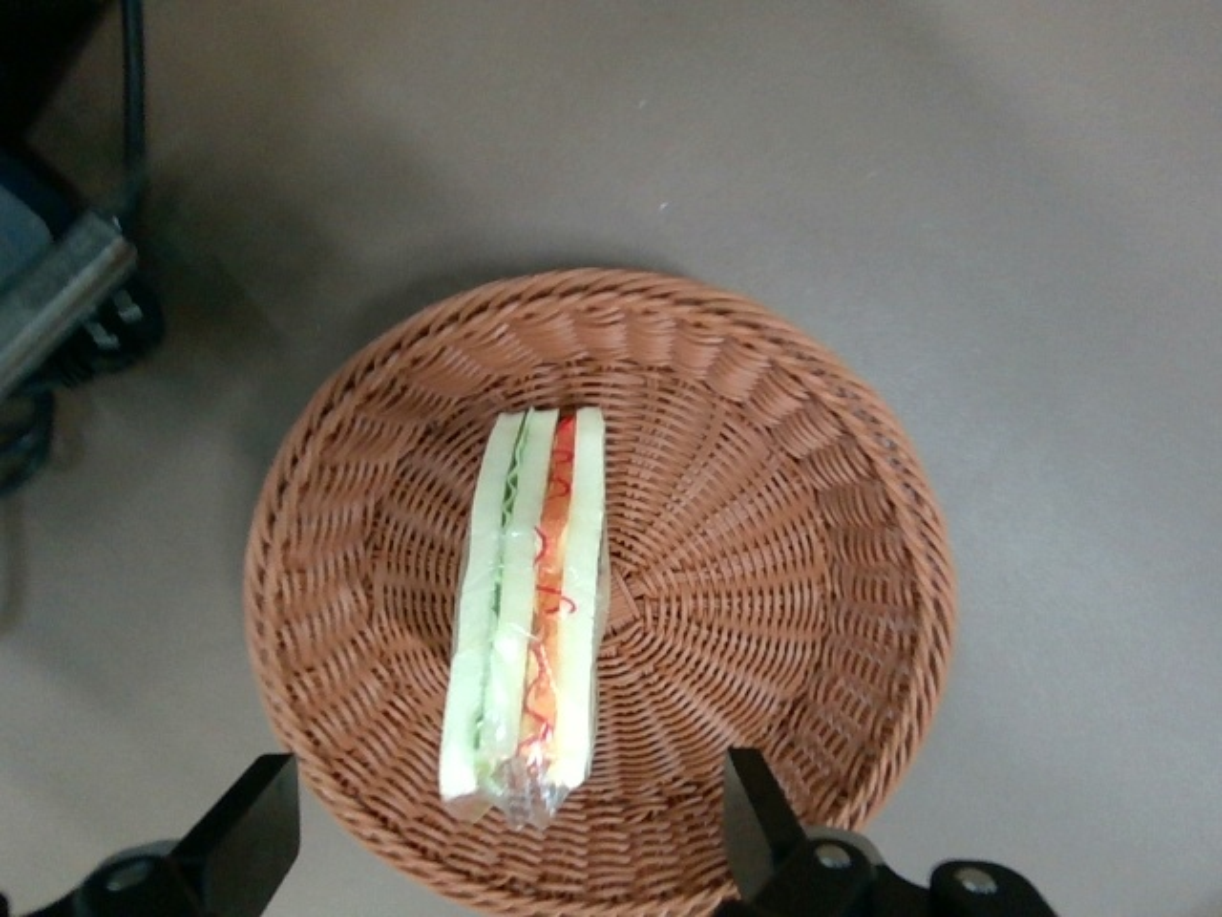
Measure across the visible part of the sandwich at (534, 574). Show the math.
Real size ≈ 15.6 cm
Opposite edges: (509, 819), (552, 409)
Size in pixels = √((552 - 509)² + (819 - 409)²) = 412 px
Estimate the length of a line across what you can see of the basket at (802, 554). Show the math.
Real size ≈ 28.9 cm
Opposite edges: (245, 592), (953, 592)
Size in pixels = 953 - 245 = 708 px
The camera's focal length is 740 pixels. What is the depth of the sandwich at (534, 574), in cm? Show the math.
Depth = focal length × real size / size in pixels = 740 × 15.6 / 412 = 28.0 cm
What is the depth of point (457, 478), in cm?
33.5
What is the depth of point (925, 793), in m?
0.38
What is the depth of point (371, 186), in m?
0.32
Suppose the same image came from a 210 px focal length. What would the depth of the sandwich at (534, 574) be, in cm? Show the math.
Depth = focal length × real size / size in pixels = 210 × 15.6 / 412 = 8.0 cm
